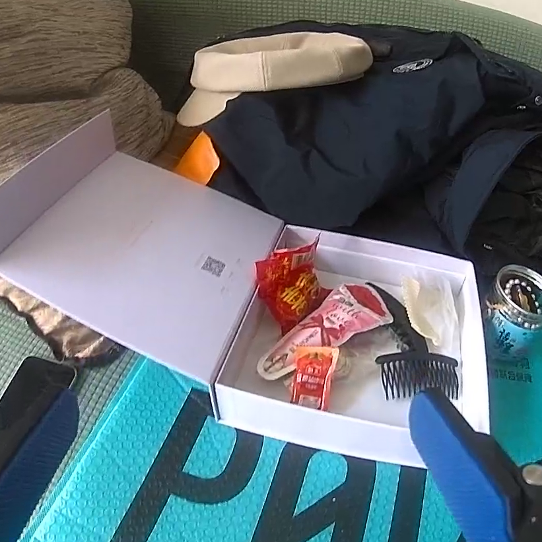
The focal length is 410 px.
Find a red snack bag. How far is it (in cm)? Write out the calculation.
Pixel: (289, 286)
Edge pixels: (285, 248), (293, 327)
Size in pixels = sqrt((293 - 285)^2 + (327 - 248)^2) = 79 px
True size: about 7.6 cm
Depth = focal length * true size / size in pixels = 410 * 7.6 / 79 = 39.4 cm
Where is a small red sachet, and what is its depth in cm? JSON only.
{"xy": [312, 375], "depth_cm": 34.2}
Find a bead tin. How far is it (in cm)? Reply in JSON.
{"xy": [520, 309], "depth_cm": 32.4}
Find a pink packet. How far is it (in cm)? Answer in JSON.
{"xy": [338, 319], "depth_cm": 38.3}
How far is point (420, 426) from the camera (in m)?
0.10
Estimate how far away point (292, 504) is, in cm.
28.1
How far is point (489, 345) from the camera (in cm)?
36.6
